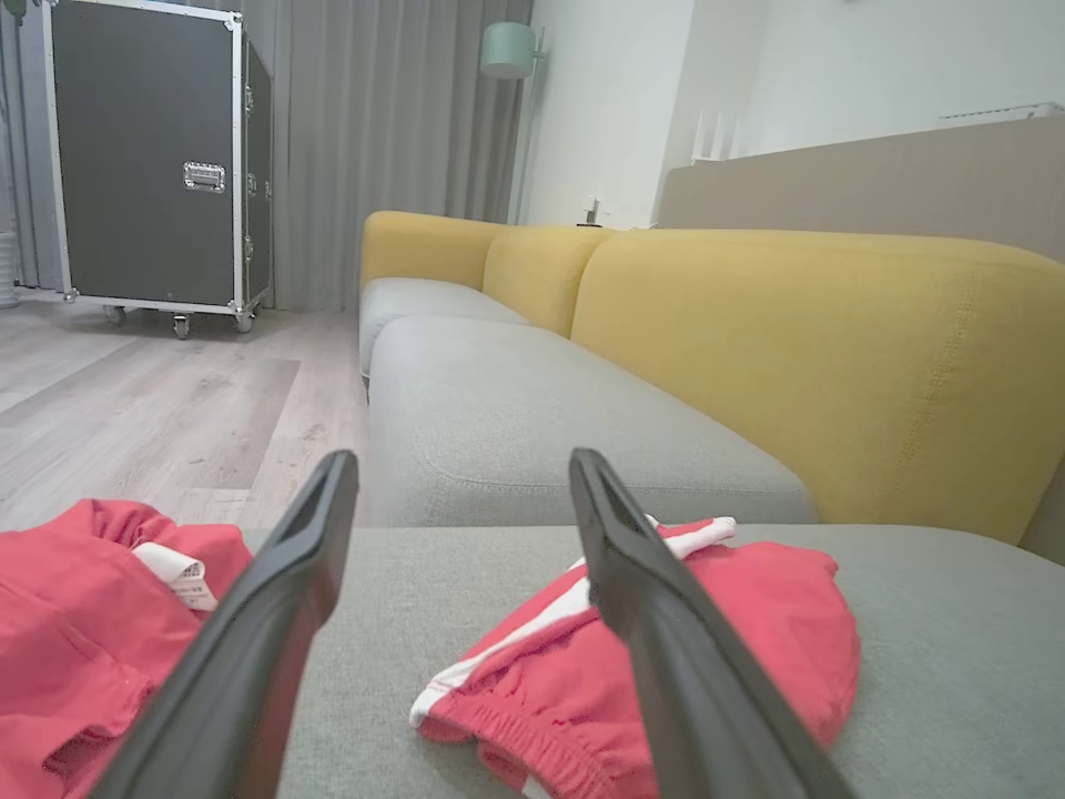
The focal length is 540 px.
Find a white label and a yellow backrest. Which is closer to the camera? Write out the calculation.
White label: pixel (171, 564), depth: about 26.5 cm
Yellow backrest: pixel (890, 353), depth: about 69.1 cm
Depths: 26.5 < 69.1
Closer to the camera: white label
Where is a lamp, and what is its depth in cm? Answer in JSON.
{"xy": [510, 48], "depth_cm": 276.8}
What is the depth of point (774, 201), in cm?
132.3
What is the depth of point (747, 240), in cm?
102.4
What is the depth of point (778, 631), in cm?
30.1
